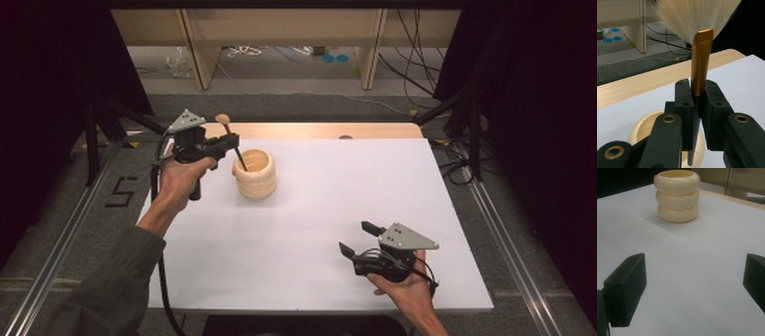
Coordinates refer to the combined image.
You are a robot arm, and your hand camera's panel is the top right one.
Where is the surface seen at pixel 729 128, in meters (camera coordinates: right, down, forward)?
(0.020, 0.018, 0.069)

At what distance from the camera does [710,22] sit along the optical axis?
3.05 inches

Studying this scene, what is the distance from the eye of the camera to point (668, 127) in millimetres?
67

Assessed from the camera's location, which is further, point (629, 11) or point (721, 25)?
point (629, 11)

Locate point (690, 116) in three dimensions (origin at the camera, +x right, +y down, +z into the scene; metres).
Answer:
(0.004, 0.016, 0.079)

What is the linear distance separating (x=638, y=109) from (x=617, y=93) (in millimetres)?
101

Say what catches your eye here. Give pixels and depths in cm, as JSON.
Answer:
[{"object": "gold ferrule", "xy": [700, 62], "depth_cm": 8.6}]

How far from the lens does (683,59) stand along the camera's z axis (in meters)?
1.81

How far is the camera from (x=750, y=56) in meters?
0.62

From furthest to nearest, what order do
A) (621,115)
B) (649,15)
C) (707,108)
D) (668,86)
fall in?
(649,15)
(668,86)
(621,115)
(707,108)

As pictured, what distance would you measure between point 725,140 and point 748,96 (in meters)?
0.40

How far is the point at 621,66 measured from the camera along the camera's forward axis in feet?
5.24

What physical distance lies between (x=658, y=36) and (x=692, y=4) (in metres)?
2.17

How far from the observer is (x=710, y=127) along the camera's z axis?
3.23 inches

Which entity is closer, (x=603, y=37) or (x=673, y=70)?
(x=673, y=70)

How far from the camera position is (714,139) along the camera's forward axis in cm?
8.4

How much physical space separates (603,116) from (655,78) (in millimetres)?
188

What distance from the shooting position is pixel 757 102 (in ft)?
1.42
